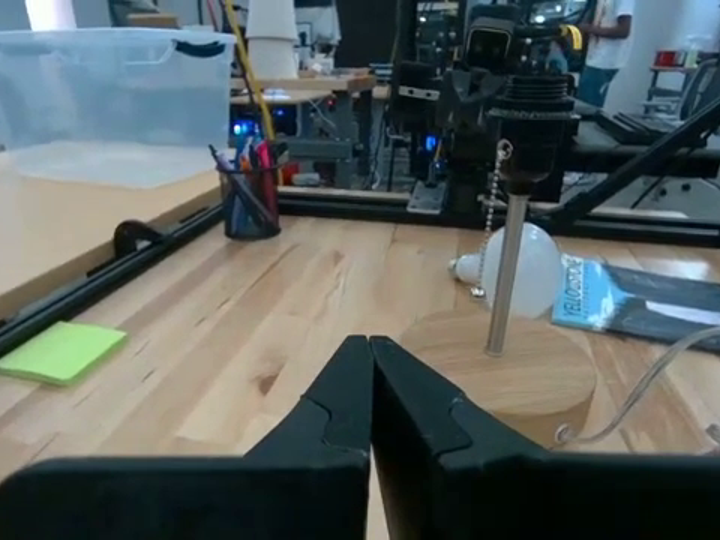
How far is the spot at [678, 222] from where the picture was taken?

26in

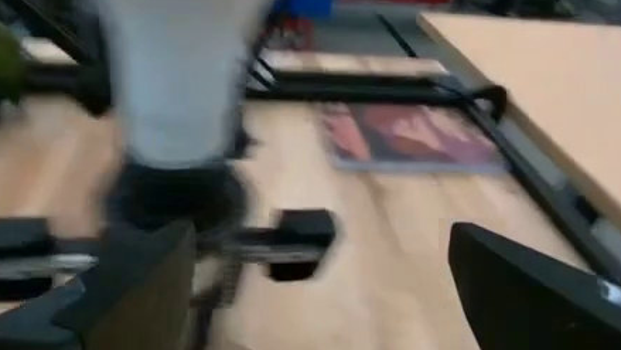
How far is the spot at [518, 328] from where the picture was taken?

3in

